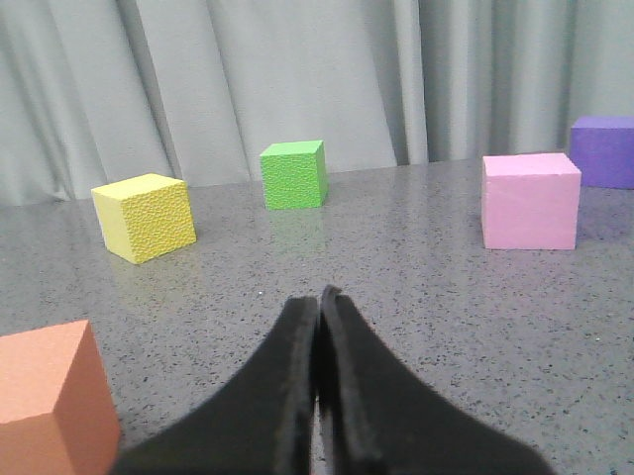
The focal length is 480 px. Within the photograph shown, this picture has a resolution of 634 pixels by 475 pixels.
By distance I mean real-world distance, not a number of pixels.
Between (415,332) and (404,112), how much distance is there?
0.414 m

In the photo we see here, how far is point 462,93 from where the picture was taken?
633mm

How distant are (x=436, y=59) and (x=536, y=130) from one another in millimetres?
162

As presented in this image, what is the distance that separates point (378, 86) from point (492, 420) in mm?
488

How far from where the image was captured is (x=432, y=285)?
0.333 m

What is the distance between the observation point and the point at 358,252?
39.6cm

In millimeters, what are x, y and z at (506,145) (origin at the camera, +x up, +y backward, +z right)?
(97, -679, 263)

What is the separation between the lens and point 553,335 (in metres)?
0.268

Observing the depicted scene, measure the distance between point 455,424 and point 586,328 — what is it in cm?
24.7

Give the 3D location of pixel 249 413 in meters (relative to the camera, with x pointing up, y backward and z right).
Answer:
(-0.027, -0.068, -0.010)

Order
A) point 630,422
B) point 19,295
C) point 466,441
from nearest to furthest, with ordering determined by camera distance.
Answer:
point 466,441 → point 630,422 → point 19,295

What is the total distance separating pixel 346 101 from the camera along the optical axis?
2.046 ft

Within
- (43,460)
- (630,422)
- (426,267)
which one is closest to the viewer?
(43,460)

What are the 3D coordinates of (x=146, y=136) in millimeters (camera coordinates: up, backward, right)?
(103, -630, -222)

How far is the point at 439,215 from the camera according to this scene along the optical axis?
45.9cm

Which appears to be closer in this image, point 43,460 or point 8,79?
point 43,460

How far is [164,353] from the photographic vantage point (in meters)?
0.290

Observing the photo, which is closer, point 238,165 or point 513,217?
point 513,217

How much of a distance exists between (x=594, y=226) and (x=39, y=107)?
64.4 centimetres

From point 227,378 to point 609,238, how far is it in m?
0.302

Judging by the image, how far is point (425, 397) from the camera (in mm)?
72

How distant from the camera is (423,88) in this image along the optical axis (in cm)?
63.1

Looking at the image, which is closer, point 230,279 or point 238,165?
point 230,279
